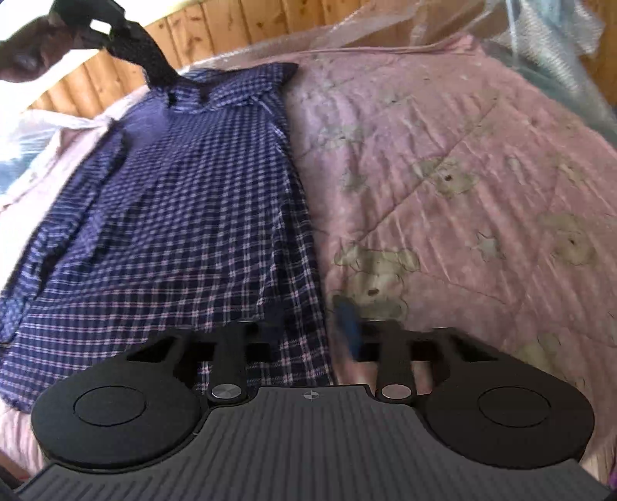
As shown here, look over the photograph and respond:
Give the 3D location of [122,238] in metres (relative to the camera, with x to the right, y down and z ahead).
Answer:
(-0.191, -0.028, 0.238)

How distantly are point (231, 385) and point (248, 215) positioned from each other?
0.592 ft

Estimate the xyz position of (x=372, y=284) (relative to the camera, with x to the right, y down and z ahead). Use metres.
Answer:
(0.032, 0.010, 0.158)

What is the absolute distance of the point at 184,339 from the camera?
0.272 feet

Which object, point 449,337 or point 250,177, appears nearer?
point 449,337

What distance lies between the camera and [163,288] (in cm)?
18.9

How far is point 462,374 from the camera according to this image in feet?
0.210

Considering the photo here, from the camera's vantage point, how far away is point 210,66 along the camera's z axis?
507 mm

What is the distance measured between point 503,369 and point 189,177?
31.6 centimetres

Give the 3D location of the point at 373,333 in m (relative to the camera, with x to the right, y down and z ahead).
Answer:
(0.020, 0.022, 0.092)

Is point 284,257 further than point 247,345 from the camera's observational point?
Yes

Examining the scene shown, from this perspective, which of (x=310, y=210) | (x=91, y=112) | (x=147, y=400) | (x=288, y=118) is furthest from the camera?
(x=91, y=112)

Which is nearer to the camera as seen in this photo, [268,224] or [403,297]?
[403,297]

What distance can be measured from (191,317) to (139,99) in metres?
0.689

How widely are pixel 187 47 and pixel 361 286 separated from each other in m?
0.669

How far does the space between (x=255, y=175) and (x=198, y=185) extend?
0.063 m

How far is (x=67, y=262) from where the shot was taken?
0.733 ft

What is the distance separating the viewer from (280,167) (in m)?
0.262

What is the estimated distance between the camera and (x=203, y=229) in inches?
8.88

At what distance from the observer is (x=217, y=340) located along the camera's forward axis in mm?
84

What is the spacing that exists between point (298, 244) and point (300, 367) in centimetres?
8.4

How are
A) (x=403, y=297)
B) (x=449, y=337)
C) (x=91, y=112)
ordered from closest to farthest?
(x=449, y=337)
(x=403, y=297)
(x=91, y=112)

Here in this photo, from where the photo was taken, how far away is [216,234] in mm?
220
